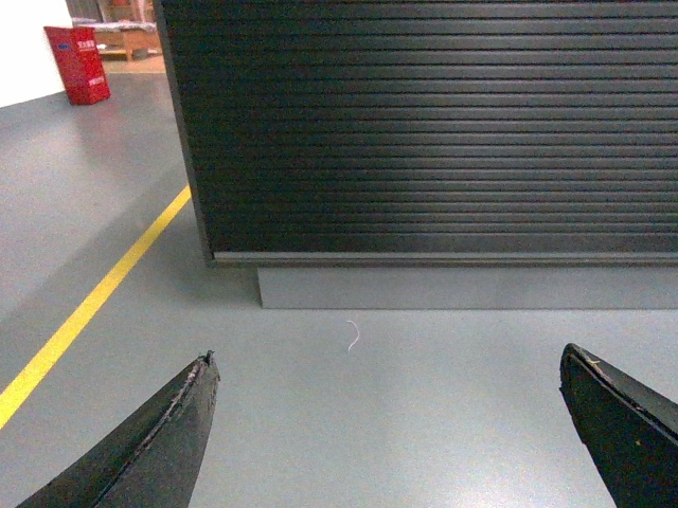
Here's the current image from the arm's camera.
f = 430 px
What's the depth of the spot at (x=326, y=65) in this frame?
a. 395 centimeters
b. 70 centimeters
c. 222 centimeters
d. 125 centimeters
b
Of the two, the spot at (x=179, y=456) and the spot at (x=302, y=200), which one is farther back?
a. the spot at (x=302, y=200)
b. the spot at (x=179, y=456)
a
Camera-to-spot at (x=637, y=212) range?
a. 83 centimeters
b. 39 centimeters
a
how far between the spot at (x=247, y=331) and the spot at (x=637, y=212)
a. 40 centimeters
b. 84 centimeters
b
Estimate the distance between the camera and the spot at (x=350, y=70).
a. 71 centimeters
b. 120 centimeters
a
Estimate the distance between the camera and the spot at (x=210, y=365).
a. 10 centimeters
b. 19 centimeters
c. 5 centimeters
a
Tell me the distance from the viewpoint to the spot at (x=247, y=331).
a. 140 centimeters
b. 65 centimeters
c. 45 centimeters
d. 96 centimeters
d
